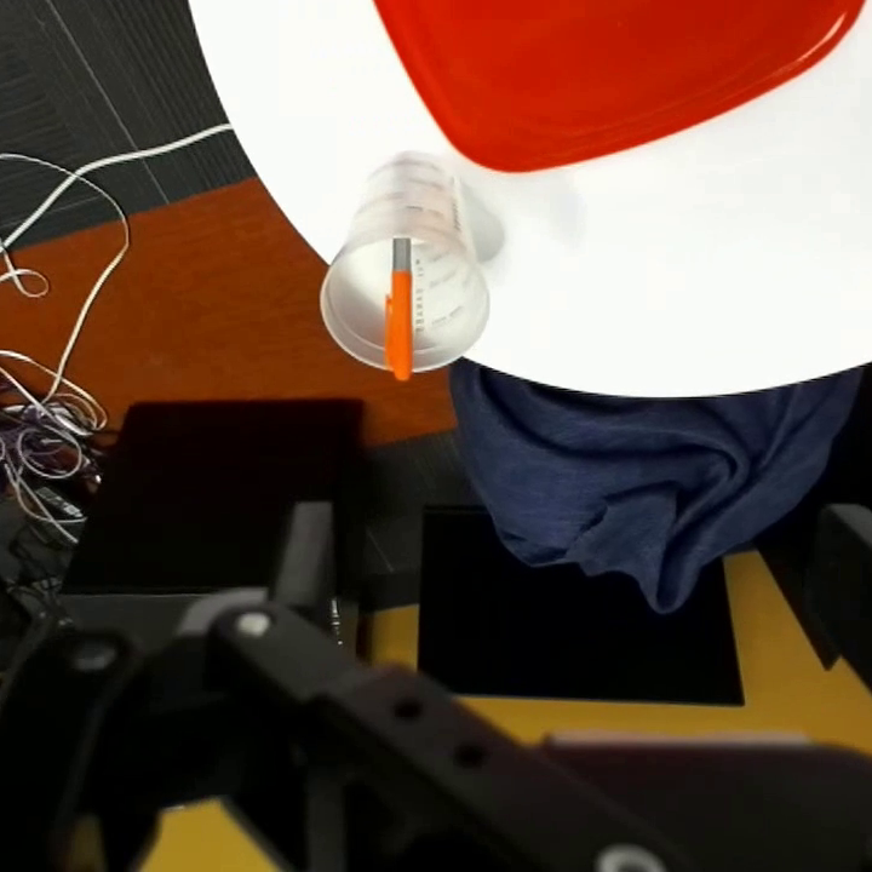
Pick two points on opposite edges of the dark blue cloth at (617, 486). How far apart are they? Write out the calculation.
Actual size ≈ 34.7 cm
Edges: (474, 483), (805, 492)
Size in the image = √((805 − 474)² + (492 − 483)²) = 331 px
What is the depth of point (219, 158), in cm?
126.7
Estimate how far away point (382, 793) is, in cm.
8.6
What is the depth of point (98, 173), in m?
1.29
